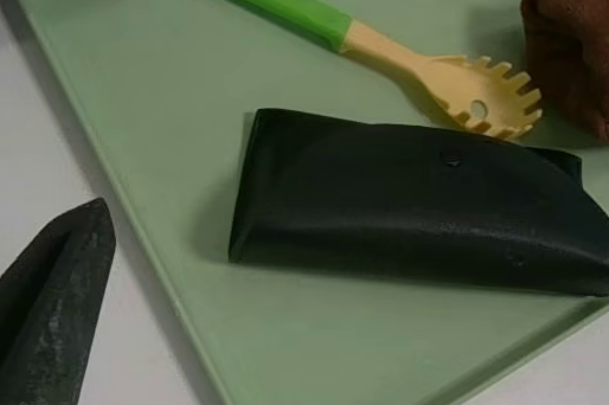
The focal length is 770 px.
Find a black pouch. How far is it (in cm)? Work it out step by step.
Pixel: (392, 200)
Endpoints: (239, 184), (607, 218)
Size in the image = √((607 - 239)² + (218 - 184)²) = 370 px
Real size ≈ 16.3 cm
Depth = focal length × real size / size in the image = 770 × 16.3 / 370 = 33.9 cm
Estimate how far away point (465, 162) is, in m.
0.332
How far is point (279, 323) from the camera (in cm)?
32.4
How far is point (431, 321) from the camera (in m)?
0.344
